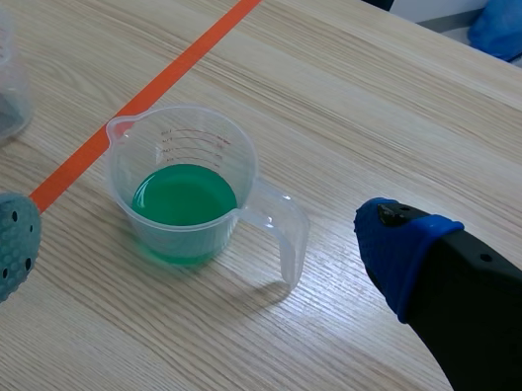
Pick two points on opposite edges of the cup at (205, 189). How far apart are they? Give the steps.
Physical span ≈ 10.6 cm
Edges: (189, 262), (222, 115)
Apparent span = √((222 − 189)² + (262 − 115)²) = 151 px
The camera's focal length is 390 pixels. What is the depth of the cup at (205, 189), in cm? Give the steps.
Depth = focal length × physical span / apparent span = 390 × 10.6 / 151 = 27.4 cm
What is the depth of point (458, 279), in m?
0.077
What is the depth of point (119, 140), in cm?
25.0
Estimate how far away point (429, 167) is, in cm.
36.9
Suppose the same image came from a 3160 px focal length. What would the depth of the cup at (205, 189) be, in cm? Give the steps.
Depth = focal length × physical span / apparent span = 3160 × 10.6 / 151 = 221.8 cm
